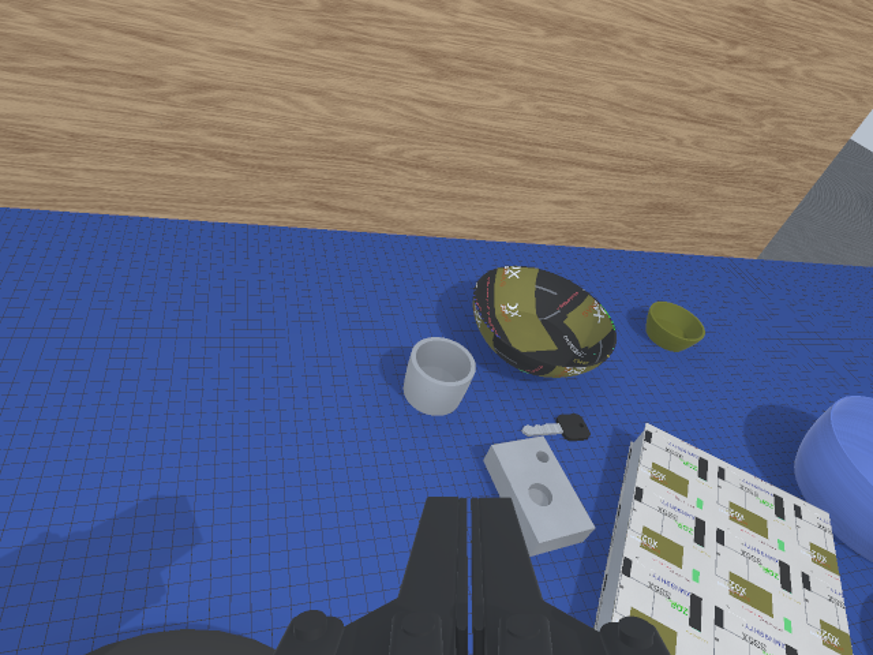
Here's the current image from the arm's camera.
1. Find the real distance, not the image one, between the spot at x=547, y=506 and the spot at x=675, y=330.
roughly 28.0 cm
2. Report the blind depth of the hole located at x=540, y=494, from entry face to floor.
roughly 0.7 cm
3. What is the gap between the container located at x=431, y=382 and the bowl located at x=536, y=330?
roughly 2.5 cm
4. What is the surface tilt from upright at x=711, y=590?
roughly 90°
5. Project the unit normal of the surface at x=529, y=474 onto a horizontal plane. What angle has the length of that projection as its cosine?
roughly 90°
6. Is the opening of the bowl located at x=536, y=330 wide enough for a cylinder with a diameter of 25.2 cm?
no
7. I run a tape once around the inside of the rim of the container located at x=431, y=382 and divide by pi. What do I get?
roughly 3.9 cm
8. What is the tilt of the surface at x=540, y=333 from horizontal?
roughly 0°
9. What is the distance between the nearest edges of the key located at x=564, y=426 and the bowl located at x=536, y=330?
roughly 2.8 cm
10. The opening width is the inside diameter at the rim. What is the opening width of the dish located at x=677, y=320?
roughly 5.0 cm
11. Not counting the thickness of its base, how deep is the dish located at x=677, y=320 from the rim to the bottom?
roughly 1.7 cm
